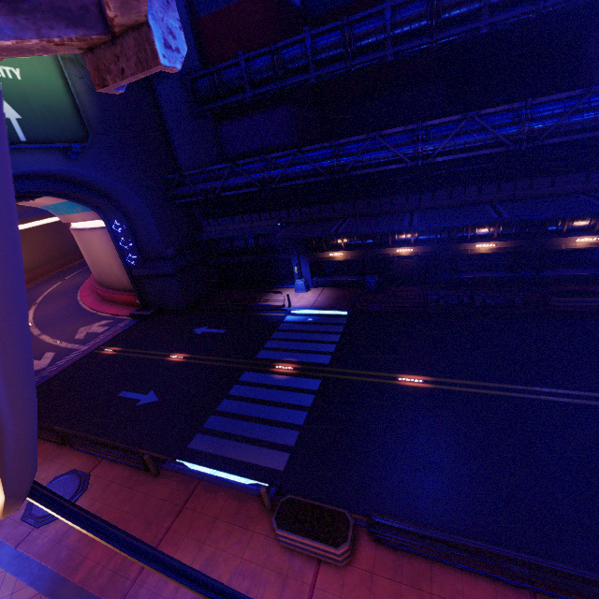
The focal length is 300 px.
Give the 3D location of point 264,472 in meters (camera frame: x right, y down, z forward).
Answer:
(-1.31, 6.43, 11.16)

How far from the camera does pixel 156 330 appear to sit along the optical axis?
77.8 feet

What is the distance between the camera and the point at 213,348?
1977 cm

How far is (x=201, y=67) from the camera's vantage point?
23891 mm

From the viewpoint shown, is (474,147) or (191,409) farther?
(474,147)

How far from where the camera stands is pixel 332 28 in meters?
19.8

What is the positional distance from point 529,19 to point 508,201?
33.6 feet

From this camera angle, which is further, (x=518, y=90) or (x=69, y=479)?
(x=518, y=90)

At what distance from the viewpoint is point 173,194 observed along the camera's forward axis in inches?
963

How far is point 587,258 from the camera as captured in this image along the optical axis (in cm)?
1862

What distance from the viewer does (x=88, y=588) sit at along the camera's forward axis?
863 cm

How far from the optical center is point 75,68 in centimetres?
1811

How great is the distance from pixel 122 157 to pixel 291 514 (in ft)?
77.5

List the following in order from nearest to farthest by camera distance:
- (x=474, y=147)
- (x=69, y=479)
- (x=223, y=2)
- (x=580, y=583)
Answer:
(x=580, y=583) < (x=69, y=479) < (x=474, y=147) < (x=223, y=2)

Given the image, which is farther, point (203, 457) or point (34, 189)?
point (34, 189)

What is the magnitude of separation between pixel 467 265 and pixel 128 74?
2366 cm

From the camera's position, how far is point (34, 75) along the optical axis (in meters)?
15.7

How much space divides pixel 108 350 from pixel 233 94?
71.7 ft

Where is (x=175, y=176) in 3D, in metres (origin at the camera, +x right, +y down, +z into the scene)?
(-9.65, -9.57, 23.30)

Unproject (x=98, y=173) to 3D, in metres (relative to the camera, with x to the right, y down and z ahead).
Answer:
(-13.02, -8.16, 19.42)

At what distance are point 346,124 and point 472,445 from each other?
94.2ft

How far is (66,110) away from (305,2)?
901 inches

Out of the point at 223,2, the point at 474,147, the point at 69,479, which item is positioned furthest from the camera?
the point at 223,2
